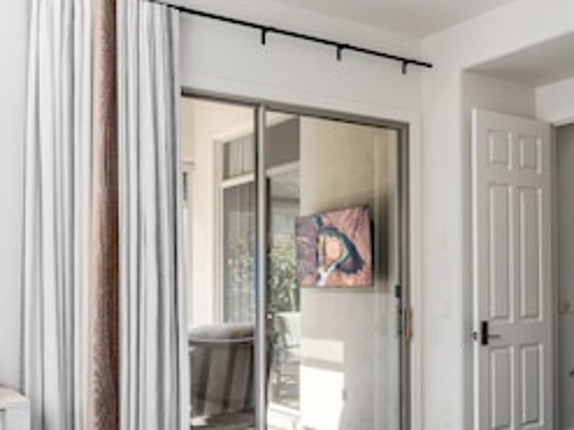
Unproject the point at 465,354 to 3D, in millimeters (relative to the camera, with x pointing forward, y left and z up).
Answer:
(4563, -1109, -870)

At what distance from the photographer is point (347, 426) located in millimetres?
4580

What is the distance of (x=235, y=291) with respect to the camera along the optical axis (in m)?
4.23

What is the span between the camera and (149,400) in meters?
3.62

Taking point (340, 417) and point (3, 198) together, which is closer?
point (3, 198)

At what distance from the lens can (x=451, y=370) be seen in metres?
4.60

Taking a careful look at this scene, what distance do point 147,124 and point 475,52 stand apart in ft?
6.93

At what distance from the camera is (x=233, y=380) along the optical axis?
164 inches

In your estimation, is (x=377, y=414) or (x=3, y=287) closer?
(x=3, y=287)

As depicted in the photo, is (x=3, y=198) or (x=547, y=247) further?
(x=547, y=247)

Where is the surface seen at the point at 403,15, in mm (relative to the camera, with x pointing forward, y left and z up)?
(4611, -702, 1190)

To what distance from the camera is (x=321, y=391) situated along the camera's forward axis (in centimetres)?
453

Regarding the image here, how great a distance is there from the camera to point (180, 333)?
377 centimetres

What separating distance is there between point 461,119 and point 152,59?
1975 mm

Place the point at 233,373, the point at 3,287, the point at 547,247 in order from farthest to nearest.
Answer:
the point at 547,247
the point at 233,373
the point at 3,287

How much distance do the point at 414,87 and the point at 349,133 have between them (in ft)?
1.89

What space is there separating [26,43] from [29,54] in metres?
0.07

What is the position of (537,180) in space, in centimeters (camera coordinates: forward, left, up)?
(494, -165, 22)

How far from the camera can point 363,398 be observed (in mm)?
4659

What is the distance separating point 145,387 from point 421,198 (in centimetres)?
222

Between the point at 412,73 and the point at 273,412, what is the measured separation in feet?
7.69

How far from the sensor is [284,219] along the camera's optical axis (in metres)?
4.41

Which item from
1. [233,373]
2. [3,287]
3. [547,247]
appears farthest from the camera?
[547,247]
